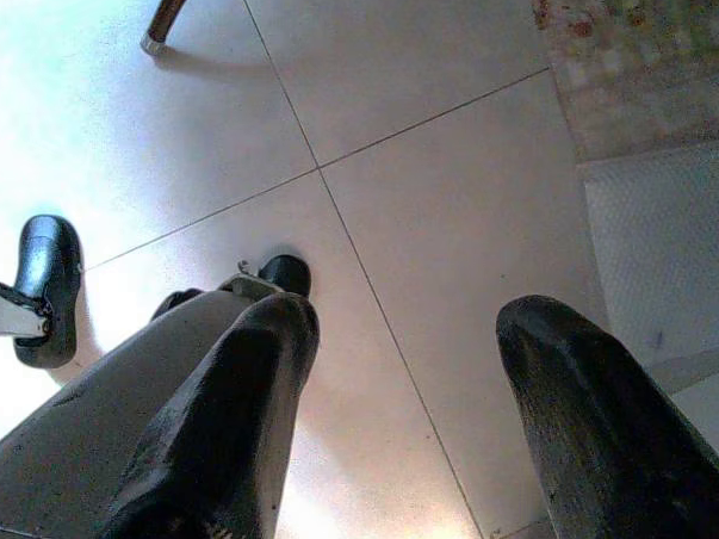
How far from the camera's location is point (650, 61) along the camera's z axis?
2.131 ft

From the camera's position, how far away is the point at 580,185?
2.149ft

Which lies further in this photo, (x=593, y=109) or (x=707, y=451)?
(x=593, y=109)

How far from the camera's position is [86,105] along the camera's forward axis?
0.593 meters

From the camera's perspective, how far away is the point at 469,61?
629 millimetres

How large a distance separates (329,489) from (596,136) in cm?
61.3

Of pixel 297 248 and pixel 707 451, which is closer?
pixel 707 451

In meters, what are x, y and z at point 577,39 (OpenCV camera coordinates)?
(0.294, -0.310, 0.641)

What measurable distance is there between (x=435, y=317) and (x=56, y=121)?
1.774ft

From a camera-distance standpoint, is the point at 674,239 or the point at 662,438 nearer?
the point at 662,438

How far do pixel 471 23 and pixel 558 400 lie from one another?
66.0 centimetres

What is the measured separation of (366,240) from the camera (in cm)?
63.7

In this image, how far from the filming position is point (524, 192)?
650 mm

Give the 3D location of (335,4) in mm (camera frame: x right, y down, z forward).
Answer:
(-30, -334, 602)

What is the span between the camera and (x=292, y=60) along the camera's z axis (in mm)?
605

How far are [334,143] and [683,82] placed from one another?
1.612 ft

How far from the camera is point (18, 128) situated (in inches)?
23.27

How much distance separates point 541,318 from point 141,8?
2.178 ft

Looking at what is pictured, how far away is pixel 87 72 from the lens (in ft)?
1.931

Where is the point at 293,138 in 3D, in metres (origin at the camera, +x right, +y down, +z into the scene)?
(-0.084, -0.167, 0.616)

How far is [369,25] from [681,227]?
0.511 metres
